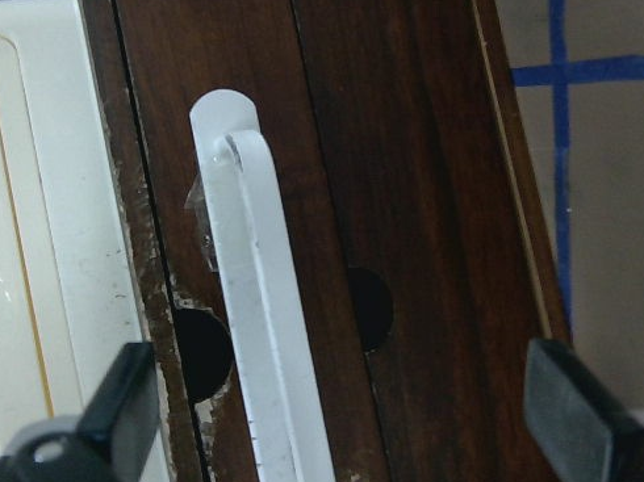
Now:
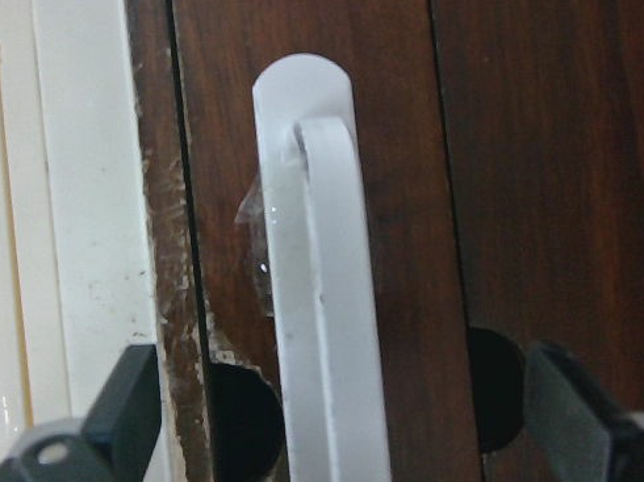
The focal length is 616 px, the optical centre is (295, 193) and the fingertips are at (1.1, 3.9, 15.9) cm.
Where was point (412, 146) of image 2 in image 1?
[299, 149]
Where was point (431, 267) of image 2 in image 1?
[319, 229]
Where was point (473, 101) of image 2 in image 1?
[336, 117]
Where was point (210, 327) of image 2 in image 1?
[174, 283]
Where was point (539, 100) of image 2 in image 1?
[377, 114]
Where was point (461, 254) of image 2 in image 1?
[338, 219]
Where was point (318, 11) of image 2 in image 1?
[229, 59]
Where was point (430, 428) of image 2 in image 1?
[330, 339]
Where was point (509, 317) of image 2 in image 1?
[372, 258]
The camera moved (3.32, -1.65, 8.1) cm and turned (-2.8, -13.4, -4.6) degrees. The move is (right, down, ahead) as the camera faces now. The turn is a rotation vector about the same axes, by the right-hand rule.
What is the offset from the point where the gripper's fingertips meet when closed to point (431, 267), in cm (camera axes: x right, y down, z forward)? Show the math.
Same point in image 1: (319, 229)
Lens distortion: small
Without the rotation = (319, 229) rotated by (2.8, 13.4, 4.6) degrees = (465, 207)
Disparity in y = 207 − 267 = -60 px
Pixels from centre = 207 − 193 = 14 px
Depth = (focal length × move down − pixels from centre × move ahead) ÷ disparity = (616 × (-1.65) − 14 × 8.1) ÷ (-60) = (-1016.4 − 113.4) ÷ (-60) = -1129.8 ÷ (-60) = 18.8 cm
Right of the camera = (x − centre x) × depth ÷ focal length = (431 − 295) × 18.8 ÷ 616 = 4.2 cm
Down from the camera = (y − centre y) × depth ÷ focal length = (267 − 193) × 18.8 ÷ 616 = 2.3 cm
Offset = (right, down, depth) − fingertips = (4.2, 2.3, 18.8) − (1.1, 3.9, 15.9) = (3.1, -1.6, 2.9) cm
Would closing now pinch that exact spot? no
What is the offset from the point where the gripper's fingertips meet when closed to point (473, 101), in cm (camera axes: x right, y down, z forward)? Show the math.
Same point in image 1: (336, 117)
Lens distortion: small, but the shift is too small to rely on once the turn is undone
Depth ≈ 19.3 cm
Right of the camera = (x − centre x) × depth ÷ focal length = (473 − 295) × 19.3 ÷ 616 = 5.6 cm
Down from the camera = (y − centre y) × depth ÷ focal length = (101 − 193) × 19.3 ÷ 616 = -2.9 cm
Offset = (right, down, depth) − fingertips = (5.6, -2.9, 19.3) − (1.1, 3.9, 15.9) = (4.5, -6.8, 3.4) cm
Would closing now pinch that exact spot? no
